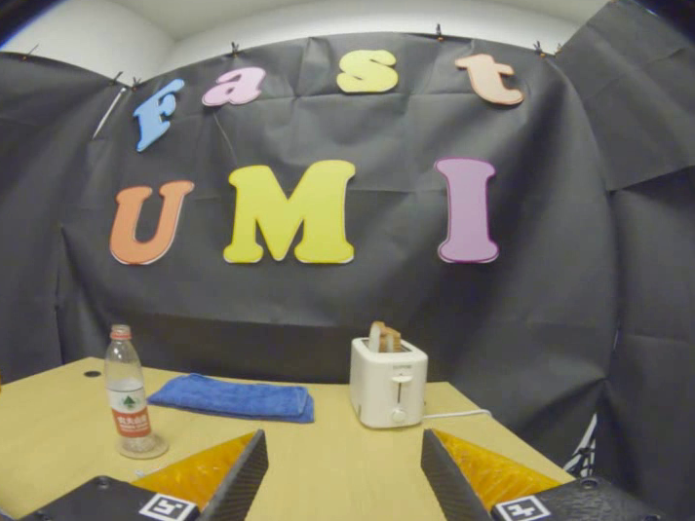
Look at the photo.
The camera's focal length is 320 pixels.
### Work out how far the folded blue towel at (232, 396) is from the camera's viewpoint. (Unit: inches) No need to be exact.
24 in

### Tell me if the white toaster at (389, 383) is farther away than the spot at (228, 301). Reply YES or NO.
NO

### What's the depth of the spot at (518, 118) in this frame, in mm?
730 mm

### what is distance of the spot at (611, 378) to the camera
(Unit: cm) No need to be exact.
57 cm

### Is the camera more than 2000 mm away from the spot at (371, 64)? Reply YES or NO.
NO

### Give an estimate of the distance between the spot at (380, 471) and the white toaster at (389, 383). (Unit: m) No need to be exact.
0.19 m

